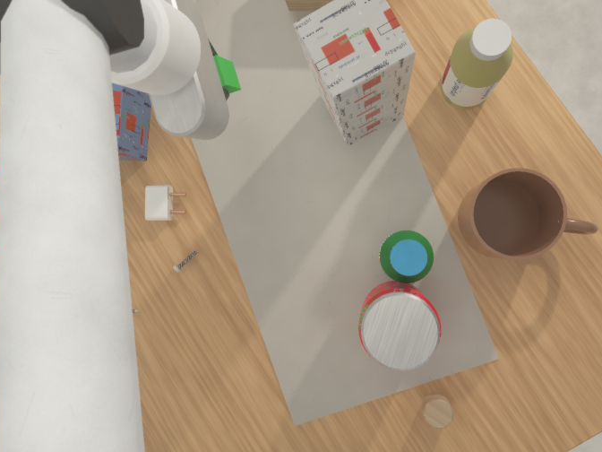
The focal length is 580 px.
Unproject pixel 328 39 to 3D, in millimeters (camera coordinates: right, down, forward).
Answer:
(20, -135, 423)

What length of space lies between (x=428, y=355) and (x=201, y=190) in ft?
1.015

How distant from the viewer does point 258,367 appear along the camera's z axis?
0.630 m

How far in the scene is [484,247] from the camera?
1.751 ft

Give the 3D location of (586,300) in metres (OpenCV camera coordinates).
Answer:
(0.283, 0.074, 0.589)

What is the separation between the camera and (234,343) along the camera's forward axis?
63.4cm

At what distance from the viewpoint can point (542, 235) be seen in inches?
22.30

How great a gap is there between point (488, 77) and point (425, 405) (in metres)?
0.317

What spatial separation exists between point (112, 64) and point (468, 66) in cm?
30.4

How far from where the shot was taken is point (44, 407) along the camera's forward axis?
18.5 cm

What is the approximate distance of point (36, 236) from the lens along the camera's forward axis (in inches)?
8.29

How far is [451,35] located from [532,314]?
0.980 ft

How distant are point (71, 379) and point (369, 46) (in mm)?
316

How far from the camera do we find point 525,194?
1.957ft

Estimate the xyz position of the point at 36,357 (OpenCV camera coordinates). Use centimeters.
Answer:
(-8.9, 4.4, 19.2)

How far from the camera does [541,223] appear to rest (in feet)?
1.918

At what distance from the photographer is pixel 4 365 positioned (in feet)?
0.644
